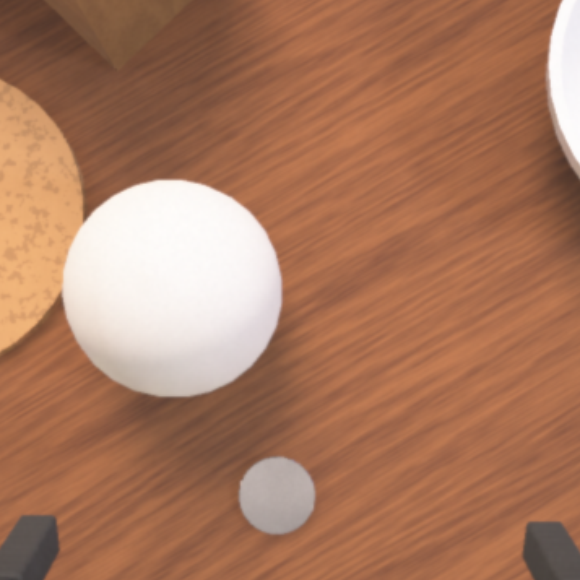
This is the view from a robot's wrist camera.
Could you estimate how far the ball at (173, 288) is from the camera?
approximately 16.1 centimeters

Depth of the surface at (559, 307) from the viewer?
approximately 21.3 centimeters

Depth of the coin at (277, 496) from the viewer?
approximately 20.4 centimeters

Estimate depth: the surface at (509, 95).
approximately 22.5 centimeters

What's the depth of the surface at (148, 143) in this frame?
approximately 22.7 centimeters

